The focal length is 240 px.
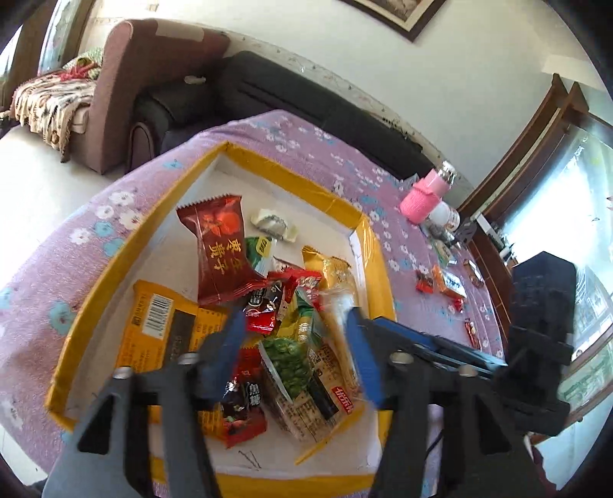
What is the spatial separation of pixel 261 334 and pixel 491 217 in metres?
1.817

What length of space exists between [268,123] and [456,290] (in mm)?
567

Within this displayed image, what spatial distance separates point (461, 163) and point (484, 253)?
0.882 m

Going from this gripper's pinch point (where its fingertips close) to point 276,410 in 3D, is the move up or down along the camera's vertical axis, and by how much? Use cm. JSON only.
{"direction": "down", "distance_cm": 6.8}

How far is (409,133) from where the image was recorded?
1.500 metres

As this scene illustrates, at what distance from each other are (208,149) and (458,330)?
1.756 ft

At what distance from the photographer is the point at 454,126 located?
1.361 m

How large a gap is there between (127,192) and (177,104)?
3.710ft

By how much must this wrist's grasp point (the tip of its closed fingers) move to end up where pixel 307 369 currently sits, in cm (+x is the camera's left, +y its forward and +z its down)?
(-0.8, 0.1, 3.7)

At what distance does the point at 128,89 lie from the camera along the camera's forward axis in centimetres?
73.9

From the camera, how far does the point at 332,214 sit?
0.325 metres

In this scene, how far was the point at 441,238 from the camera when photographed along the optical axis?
584 mm

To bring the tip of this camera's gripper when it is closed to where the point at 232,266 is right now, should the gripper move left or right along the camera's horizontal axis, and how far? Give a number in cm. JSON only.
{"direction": "left", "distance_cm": 4.1}

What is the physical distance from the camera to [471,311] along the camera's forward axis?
17.08 inches

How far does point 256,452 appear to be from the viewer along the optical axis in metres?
0.110

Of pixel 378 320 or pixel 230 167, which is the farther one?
pixel 230 167

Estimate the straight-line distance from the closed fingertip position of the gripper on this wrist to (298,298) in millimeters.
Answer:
25

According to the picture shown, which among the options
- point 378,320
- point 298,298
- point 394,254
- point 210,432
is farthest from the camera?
point 394,254

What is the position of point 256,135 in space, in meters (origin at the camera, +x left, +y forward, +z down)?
(0.071, 0.396, -0.215)

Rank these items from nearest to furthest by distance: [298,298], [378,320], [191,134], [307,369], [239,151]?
[307,369]
[298,298]
[378,320]
[239,151]
[191,134]

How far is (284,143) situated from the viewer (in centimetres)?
45.4

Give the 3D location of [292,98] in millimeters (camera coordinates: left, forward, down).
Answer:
(17, 1303, -989)

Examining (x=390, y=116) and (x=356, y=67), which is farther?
(x=390, y=116)

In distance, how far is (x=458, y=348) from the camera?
0.463 feet

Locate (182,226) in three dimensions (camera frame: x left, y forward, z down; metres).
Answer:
(0.101, 0.195, -0.022)

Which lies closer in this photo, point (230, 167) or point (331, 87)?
point (230, 167)

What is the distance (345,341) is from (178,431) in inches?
6.29
